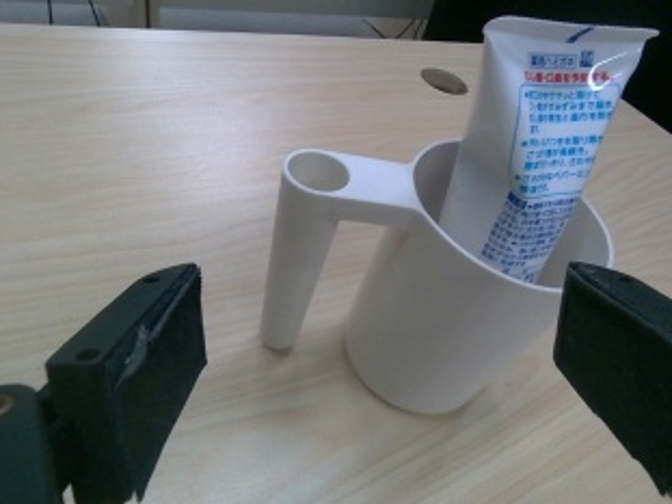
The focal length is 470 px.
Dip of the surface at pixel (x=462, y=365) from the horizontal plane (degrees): 87 deg
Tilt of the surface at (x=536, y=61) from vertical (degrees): 38 deg
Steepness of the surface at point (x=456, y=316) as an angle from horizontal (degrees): 86 deg
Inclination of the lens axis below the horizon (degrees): 45 deg
